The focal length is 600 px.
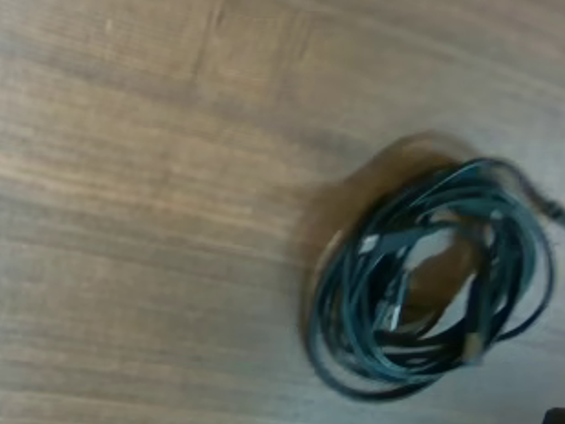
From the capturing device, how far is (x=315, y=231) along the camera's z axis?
264 millimetres

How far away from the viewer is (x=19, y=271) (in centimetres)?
23.0

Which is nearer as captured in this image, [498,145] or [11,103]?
[11,103]

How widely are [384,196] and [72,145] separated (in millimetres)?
135

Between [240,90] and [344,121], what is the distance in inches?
1.86

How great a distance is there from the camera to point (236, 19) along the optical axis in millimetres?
230

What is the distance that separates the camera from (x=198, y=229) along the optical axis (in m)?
0.248

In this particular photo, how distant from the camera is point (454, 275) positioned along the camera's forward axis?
0.957 feet

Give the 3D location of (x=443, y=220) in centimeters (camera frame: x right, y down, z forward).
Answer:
(7.4, 0.4, 27.9)

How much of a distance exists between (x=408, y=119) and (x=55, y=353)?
0.594 feet

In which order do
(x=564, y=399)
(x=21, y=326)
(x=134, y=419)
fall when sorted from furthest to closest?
(x=564, y=399) → (x=134, y=419) → (x=21, y=326)

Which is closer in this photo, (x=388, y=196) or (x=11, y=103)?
(x=11, y=103)

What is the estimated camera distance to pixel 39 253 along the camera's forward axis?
23.1 centimetres

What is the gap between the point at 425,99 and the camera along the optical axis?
0.263m

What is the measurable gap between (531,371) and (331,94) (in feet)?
0.628

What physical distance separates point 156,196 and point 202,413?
4.17 inches

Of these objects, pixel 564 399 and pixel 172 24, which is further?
pixel 564 399

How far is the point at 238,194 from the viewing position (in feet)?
0.817

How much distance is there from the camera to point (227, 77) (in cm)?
23.5

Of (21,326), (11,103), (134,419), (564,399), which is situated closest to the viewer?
(11,103)

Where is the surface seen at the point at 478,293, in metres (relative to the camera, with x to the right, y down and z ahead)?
(0.090, 0.038, 0.277)

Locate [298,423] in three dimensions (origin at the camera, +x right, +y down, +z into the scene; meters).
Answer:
(0.008, 0.103, 0.288)

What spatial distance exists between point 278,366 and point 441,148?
12.5 cm
